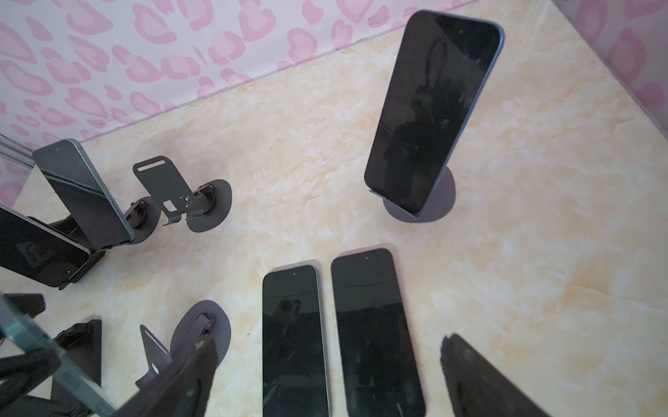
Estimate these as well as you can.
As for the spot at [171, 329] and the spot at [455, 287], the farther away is the spot at [171, 329].
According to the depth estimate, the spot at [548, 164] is 27.4 cm from the camera.
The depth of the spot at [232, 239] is 34.4 cm.
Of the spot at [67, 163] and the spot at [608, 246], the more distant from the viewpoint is the spot at [67, 163].
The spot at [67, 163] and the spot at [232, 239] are 23.2 cm apart.
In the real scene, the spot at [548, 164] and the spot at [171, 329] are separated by 48.7 cm, point to point.
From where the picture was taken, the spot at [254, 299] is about 30.0 cm away.
